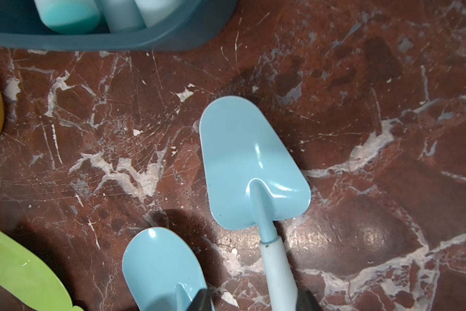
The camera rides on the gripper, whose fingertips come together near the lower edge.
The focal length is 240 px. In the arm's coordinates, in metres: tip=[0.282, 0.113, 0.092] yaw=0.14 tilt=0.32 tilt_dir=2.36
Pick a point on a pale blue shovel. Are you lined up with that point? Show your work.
Pale blue shovel: at (162, 272)
Where the gripper would land: (276, 212)
Gap right in the image ≈ -0.095 m
Gap up in the image ≈ -0.060 m
Image right, in the arm's axes = (cos(yaw), sin(yaw)) = (cos(0.14), sin(0.14)) = (0.990, 0.140)
Image up, in the arm's axes = (-sin(yaw), cos(yaw)) = (-0.140, 0.990)
Move = gap right × image right + gap up × image up = -0.095 × (0.990, 0.140) + (-0.060) × (-0.140, 0.990) = (-0.086, -0.073) m
New position = tip + move = (0.282, 0.113) + (-0.086, -0.073) = (0.196, 0.040) m
Distance to move = √((-0.086)² + (-0.073)²) = 0.113 m
Lined up (within 0.02 m)? 0.113 ≥ 0.02, so no
